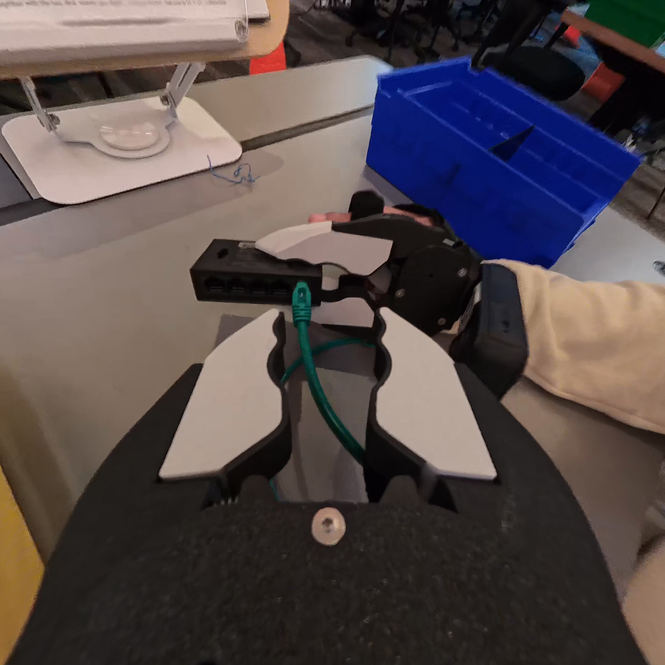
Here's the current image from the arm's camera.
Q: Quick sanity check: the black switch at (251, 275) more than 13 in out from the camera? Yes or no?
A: No
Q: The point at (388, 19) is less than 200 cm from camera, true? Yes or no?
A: No
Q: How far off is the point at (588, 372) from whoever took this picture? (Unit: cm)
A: 25.7 cm
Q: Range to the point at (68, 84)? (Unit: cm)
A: 148.4 cm
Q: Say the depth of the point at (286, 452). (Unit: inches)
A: 3.0 in
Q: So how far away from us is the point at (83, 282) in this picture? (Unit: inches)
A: 9.9 in
